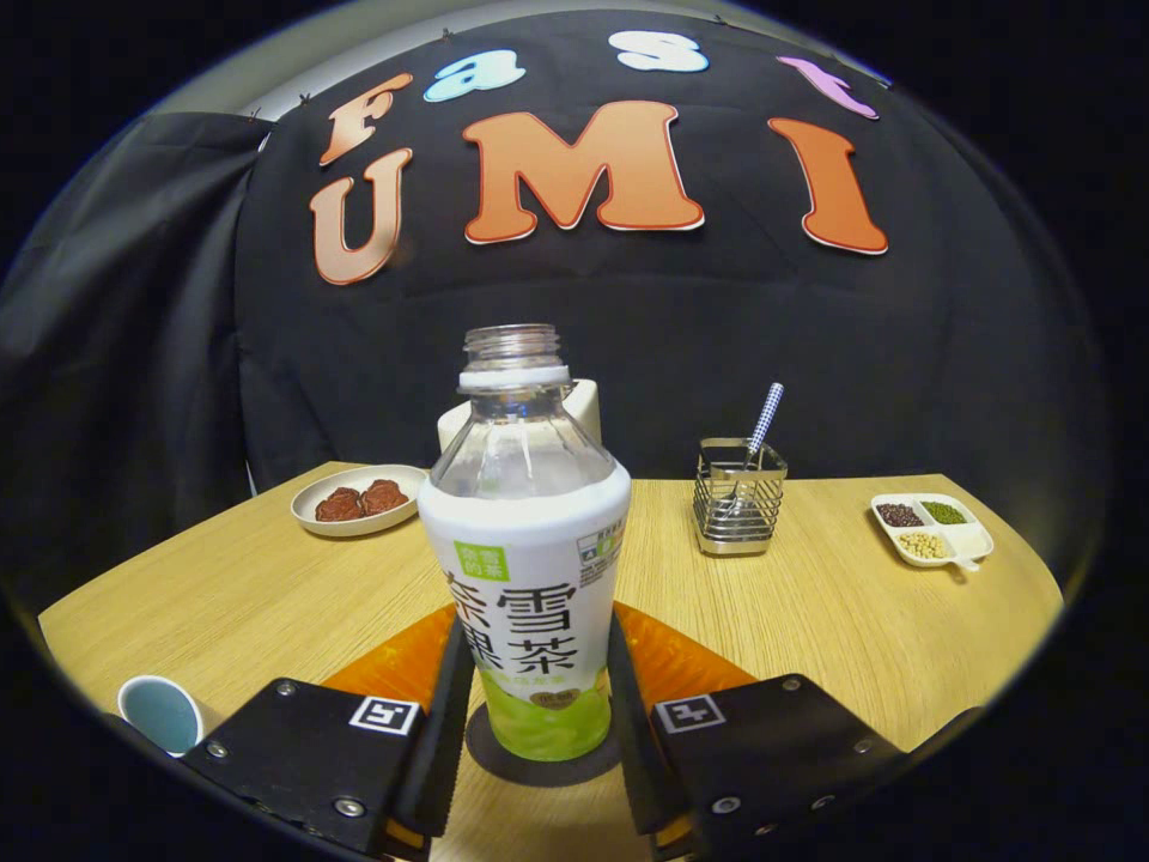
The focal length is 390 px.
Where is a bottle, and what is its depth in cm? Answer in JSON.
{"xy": [527, 489], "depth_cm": 8.5}
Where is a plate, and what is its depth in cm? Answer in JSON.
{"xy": [405, 474], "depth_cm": 48.0}
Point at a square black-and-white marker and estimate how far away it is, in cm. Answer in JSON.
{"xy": [692, 714], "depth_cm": 6.1}
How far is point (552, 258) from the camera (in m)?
0.469
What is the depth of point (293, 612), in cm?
23.6
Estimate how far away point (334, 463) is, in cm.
65.4
